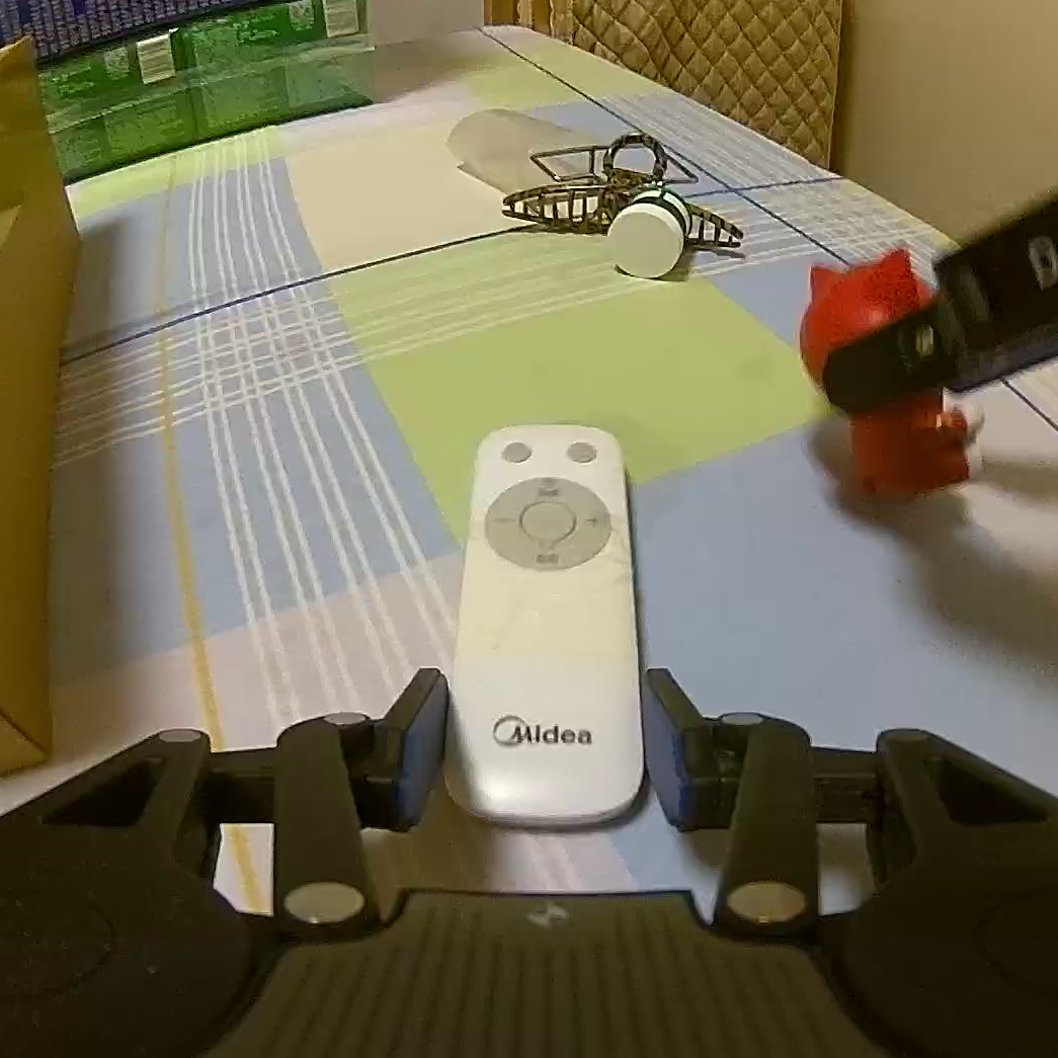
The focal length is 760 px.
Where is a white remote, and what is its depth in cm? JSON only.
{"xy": [551, 629], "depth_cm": 17.0}
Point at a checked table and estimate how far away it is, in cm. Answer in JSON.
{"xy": [384, 346], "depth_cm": 27.7}
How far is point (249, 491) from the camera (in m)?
0.223
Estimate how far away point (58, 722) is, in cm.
16.3
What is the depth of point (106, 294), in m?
0.316
